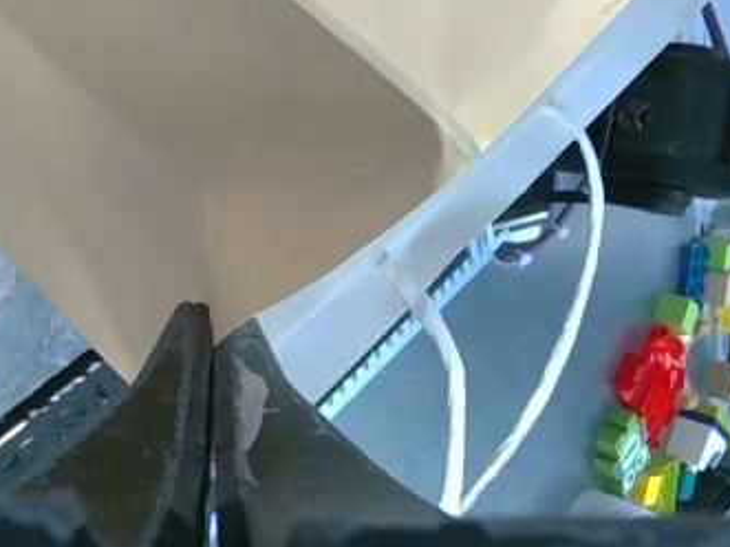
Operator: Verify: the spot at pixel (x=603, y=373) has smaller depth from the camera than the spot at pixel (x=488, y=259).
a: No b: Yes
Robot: a
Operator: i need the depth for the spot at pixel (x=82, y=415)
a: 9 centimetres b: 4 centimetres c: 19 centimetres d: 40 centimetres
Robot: d
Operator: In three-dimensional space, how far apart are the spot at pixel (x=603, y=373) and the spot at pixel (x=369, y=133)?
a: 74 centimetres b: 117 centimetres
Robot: a
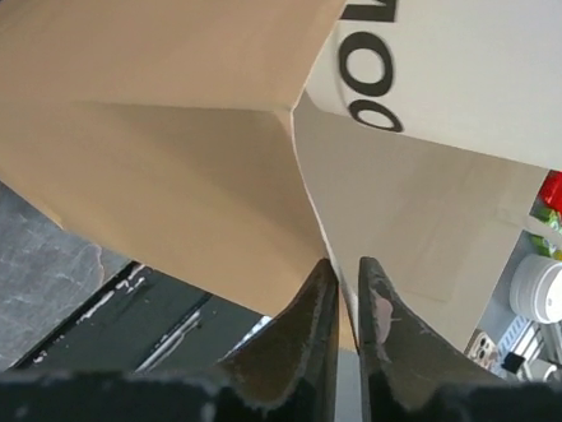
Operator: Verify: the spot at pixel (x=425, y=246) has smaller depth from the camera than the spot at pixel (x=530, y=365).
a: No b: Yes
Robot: b
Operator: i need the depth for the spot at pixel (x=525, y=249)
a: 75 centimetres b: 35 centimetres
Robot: a
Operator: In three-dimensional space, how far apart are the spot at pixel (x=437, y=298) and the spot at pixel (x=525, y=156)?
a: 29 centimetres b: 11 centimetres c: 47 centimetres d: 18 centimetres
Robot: b
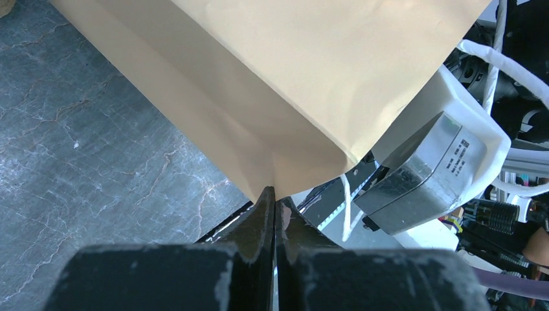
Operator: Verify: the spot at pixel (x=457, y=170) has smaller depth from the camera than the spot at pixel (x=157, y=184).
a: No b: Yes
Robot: b
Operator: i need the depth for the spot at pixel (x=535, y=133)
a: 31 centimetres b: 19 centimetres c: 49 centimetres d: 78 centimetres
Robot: b
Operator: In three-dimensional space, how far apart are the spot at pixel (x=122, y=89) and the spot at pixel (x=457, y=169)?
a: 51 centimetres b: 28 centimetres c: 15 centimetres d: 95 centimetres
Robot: b
